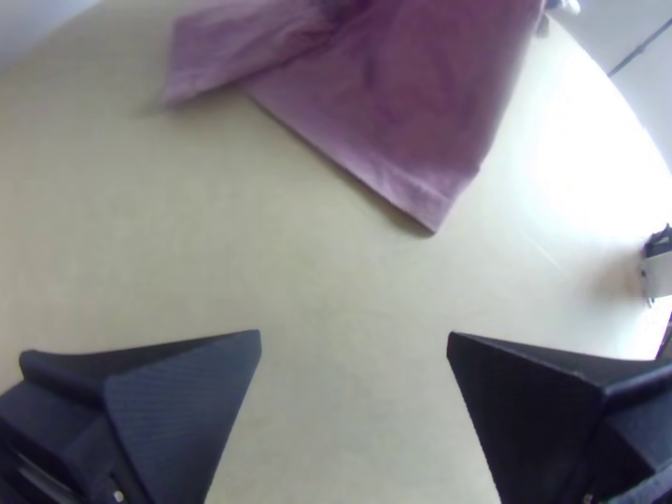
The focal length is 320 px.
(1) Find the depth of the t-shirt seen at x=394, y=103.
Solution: Around 219mm.
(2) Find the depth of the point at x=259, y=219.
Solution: Around 192mm.
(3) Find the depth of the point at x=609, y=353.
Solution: Around 208mm.
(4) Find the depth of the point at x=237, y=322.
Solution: Around 175mm.
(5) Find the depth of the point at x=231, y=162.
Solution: Around 198mm.
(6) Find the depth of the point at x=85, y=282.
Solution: Around 163mm.
